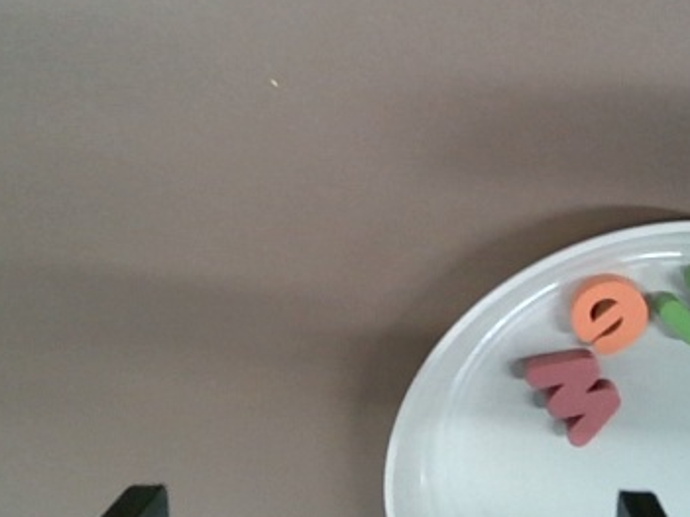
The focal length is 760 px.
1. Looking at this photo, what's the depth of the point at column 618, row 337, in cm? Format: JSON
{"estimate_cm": 25.0}
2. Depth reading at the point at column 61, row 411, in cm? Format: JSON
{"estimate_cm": 30.4}
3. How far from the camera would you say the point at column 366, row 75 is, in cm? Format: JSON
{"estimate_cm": 24.2}
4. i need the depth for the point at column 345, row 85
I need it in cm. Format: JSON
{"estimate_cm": 24.5}
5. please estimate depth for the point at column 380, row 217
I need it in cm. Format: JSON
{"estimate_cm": 25.8}
